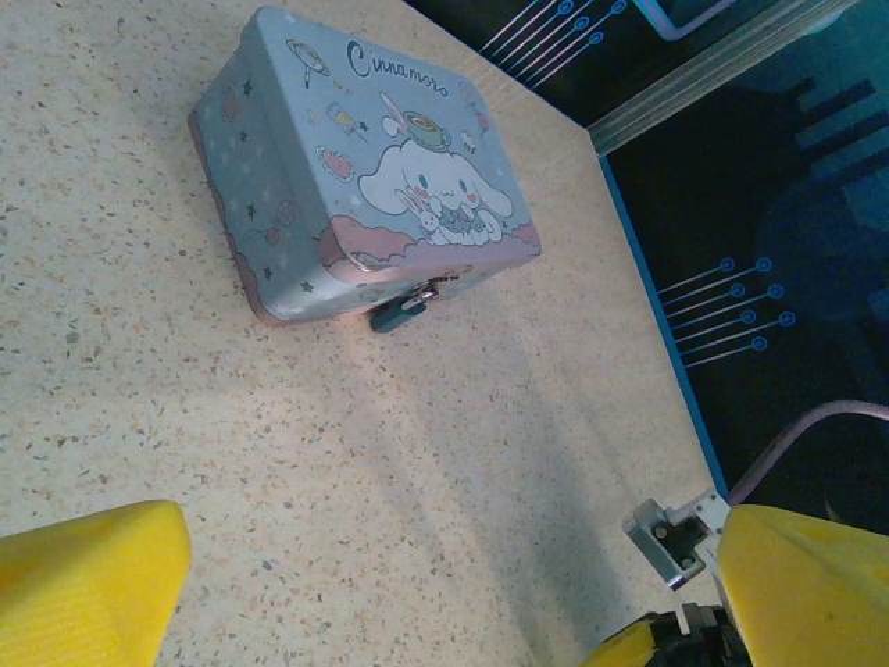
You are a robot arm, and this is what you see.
### Looking at the wrist feed, should the fingers be moved up or down to point at the cartoon-printed tin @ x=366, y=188?
up

### What advance is still needed to bring the fingertips level with the cartoon-printed tin, in centimetres?
17.6

### left/right distance from the fingertips to the cartoon-printed tin
[centimetres] Positive means right.
-4.0

